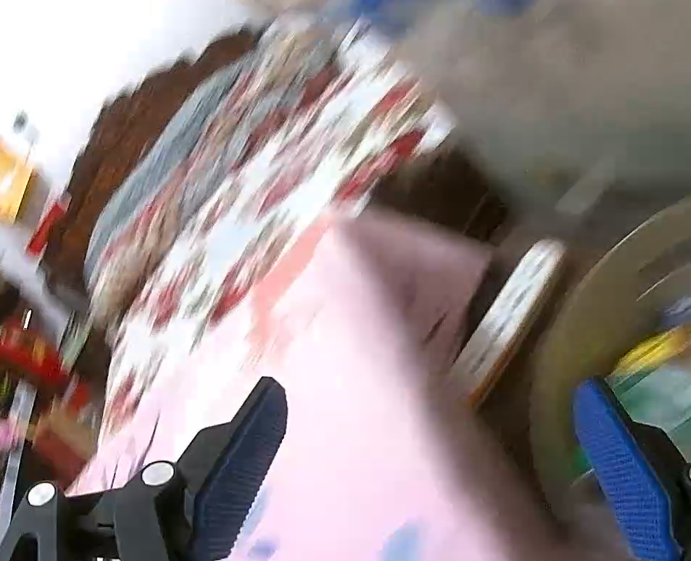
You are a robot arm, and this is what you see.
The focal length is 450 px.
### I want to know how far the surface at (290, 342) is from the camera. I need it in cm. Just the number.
39.8

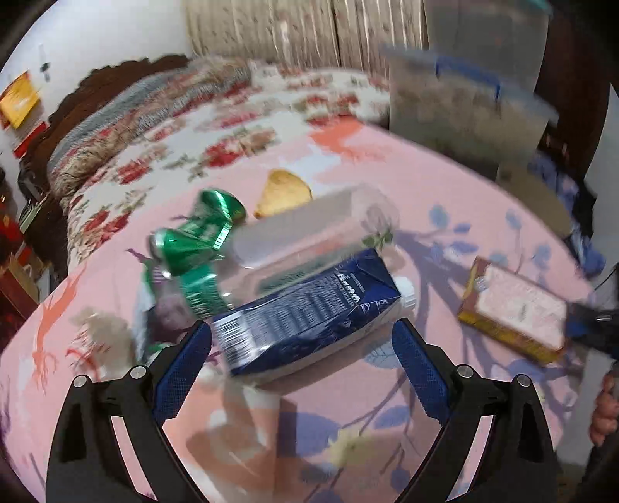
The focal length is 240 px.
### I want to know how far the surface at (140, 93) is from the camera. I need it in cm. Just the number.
112.1

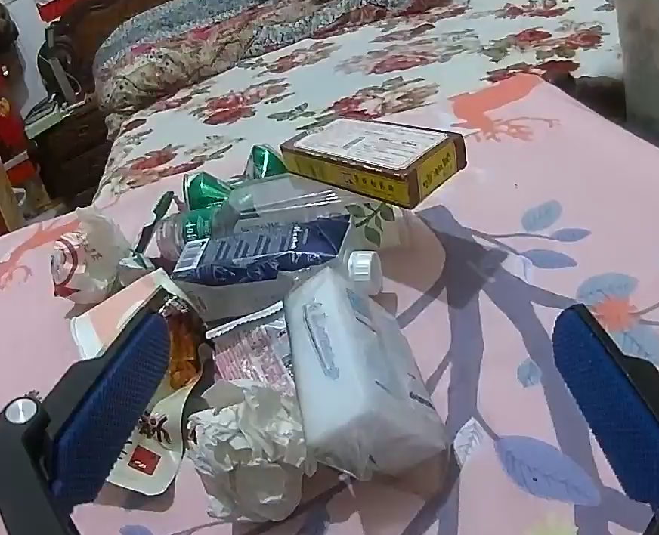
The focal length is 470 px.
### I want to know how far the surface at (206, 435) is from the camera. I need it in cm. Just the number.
18.5

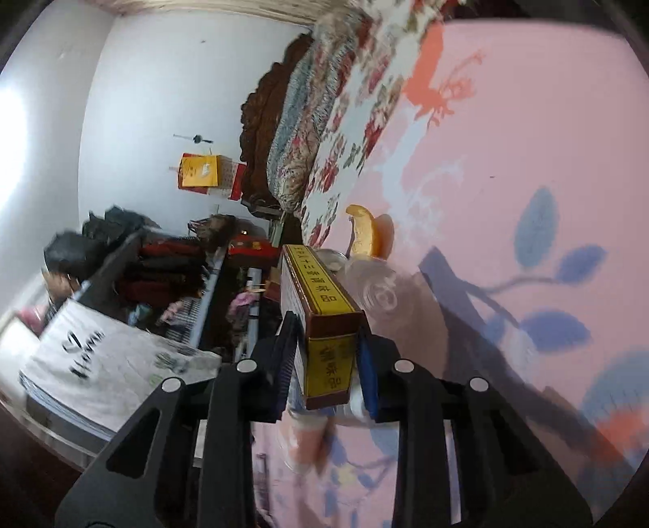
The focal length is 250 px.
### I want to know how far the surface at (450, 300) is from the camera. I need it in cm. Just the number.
14.5

